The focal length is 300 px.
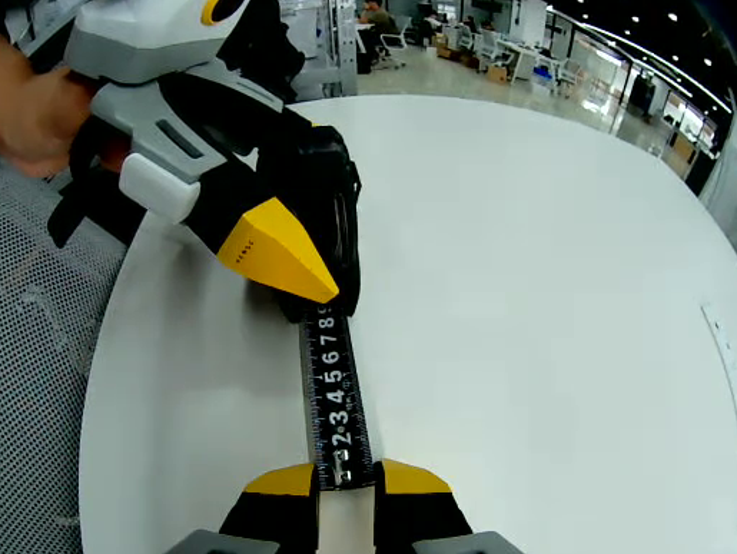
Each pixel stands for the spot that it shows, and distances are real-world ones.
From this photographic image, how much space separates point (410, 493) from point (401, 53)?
200.91 inches

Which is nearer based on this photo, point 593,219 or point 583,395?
point 583,395

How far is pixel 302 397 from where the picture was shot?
0.140 m

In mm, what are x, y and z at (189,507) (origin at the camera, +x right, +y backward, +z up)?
(-88, -98, -112)

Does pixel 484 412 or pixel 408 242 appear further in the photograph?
pixel 408 242

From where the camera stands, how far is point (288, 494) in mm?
69

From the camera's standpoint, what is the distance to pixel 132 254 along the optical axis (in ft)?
0.692

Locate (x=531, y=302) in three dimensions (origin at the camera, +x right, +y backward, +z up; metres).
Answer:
(0.104, -0.172, -0.014)

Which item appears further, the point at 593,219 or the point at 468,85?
the point at 468,85

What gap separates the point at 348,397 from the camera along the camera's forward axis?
11.7 cm

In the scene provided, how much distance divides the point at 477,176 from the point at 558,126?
0.314 m

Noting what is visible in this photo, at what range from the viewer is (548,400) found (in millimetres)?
134

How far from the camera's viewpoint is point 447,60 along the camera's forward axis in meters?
3.646

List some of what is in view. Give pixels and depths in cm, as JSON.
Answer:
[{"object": "blade", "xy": [334, 392], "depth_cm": 11.8}]

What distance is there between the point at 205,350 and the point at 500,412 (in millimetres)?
167

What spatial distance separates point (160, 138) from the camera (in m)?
0.099

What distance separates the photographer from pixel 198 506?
0.099m

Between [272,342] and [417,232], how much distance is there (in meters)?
0.120
